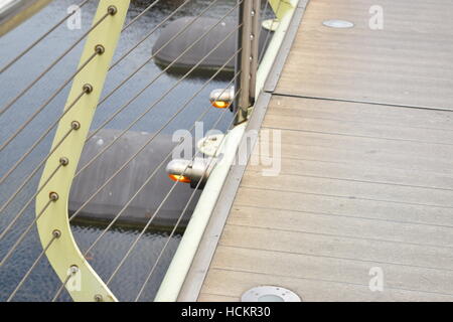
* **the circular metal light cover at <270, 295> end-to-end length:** 21 cm
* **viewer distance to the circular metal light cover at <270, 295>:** 404 cm
